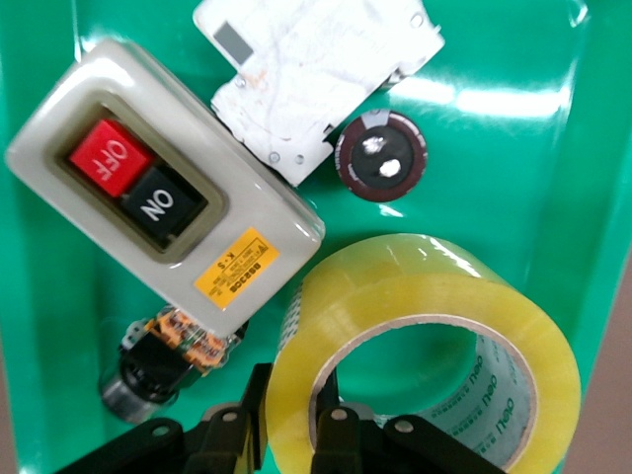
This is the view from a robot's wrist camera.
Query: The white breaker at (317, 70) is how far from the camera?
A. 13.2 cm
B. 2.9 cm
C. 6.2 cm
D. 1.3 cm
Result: A
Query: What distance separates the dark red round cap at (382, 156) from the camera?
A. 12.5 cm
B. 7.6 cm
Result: A
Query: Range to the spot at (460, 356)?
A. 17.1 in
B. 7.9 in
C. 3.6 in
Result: B
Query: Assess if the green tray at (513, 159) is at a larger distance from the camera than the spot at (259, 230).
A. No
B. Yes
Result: B
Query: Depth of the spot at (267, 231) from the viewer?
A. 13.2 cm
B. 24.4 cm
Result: A
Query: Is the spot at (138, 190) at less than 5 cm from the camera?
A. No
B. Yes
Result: A
